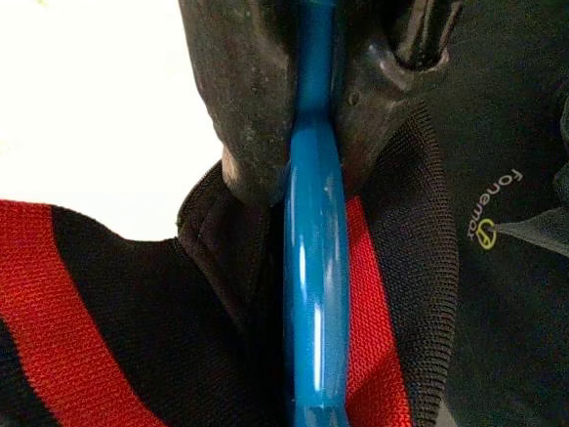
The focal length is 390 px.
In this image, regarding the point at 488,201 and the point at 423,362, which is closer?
the point at 423,362

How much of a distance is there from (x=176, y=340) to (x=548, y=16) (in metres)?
0.36

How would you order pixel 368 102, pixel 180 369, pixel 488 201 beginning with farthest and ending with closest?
pixel 488 201 > pixel 180 369 > pixel 368 102

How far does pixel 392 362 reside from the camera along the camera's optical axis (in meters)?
0.08

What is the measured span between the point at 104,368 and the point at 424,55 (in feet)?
0.26

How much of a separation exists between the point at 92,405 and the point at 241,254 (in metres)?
0.05

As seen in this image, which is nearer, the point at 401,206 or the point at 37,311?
the point at 37,311

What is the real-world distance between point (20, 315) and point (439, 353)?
0.08 metres

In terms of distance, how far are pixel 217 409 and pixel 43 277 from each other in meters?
0.04

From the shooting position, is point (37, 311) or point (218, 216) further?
point (218, 216)

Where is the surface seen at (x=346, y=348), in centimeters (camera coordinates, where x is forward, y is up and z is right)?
(6.7, -2.3, 1.1)

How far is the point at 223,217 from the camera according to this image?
0.10 meters

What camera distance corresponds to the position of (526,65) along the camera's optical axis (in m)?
0.31

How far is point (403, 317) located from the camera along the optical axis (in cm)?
8.3

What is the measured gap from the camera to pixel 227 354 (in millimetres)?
88

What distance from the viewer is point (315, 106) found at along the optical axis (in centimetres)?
6.2

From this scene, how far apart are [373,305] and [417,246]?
0.059ft

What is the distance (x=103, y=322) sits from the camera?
3.08 inches

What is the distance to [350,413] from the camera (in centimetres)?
7.4

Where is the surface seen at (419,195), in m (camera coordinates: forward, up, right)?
(0.094, 0.004, 0.033)

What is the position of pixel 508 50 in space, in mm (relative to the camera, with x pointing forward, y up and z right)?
(329, 141, 194)

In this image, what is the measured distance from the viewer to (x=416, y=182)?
95 millimetres

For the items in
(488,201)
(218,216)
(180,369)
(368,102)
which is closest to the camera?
(368,102)
